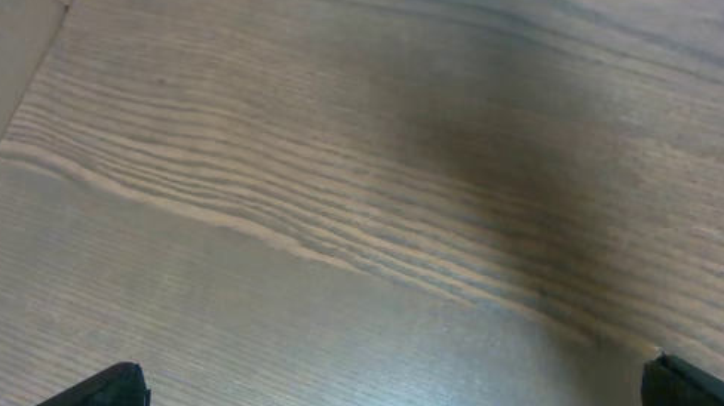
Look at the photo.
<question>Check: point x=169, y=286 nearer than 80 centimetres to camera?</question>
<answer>yes</answer>
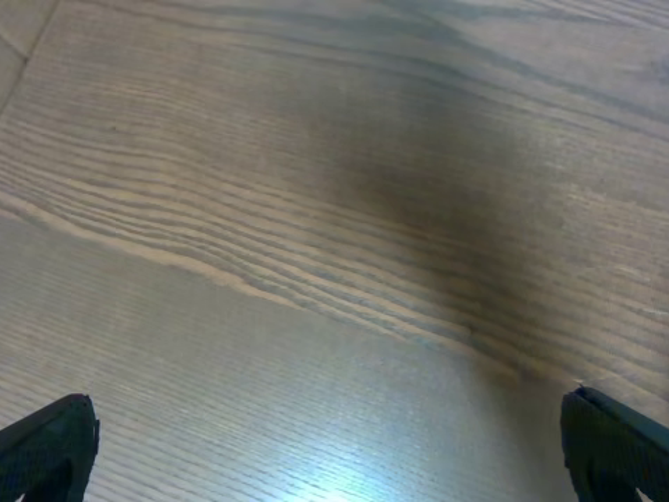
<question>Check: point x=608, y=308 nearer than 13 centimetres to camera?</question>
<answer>no</answer>
